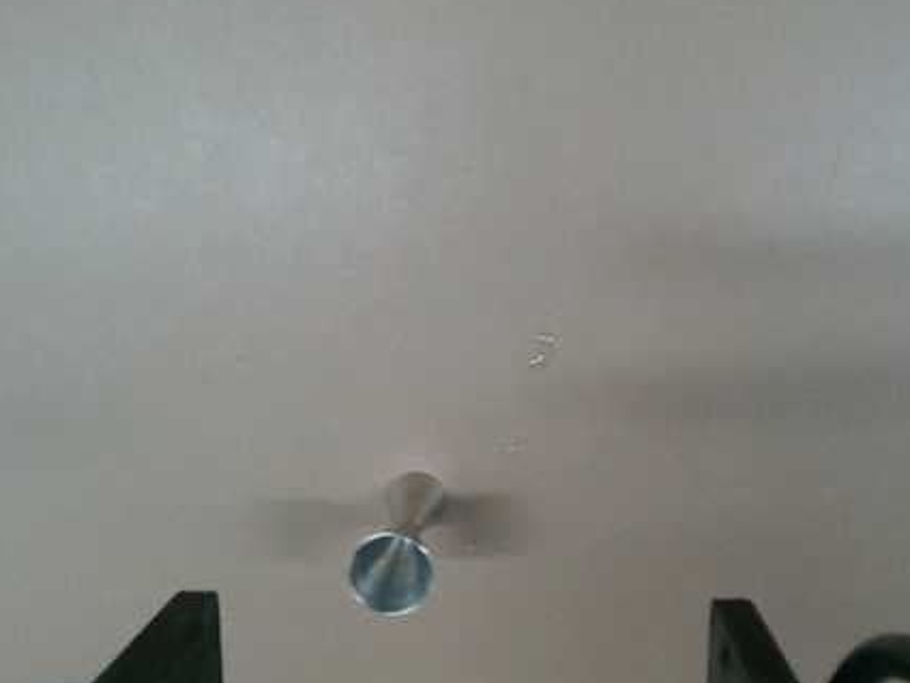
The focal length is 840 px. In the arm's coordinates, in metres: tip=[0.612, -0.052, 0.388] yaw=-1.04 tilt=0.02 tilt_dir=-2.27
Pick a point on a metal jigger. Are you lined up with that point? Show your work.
Metal jigger: at (393, 563)
Where the gripper would land: (498, 352)
Gap right in the picture: about -0.062 m
Gap up in the picture: about -0.107 m
Picture right, in the arm's axes = (cos(yaw), sin(yaw)) = (cos(-1.04), sin(-1.04)) = (0.506, -0.862)
Picture up, in the arm's axes = (-sin(yaw), cos(yaw)) = (0.862, 0.506)
Move = gap right * picture right + gap up * picture up = -0.062 * (0.506, -0.862) + (-0.107) * (0.862, 0.506) = (-0.124, -0.001) m
Goal = tip + move = (0.612, -0.052) + (-0.124, -0.001) = (0.488, -0.053) m
Length of the move = sqrt((-0.124)^2 + (-0.001)^2) = 0.124 m
Lined up (within 0.02 m)? 0.124 >= 0.02, so no
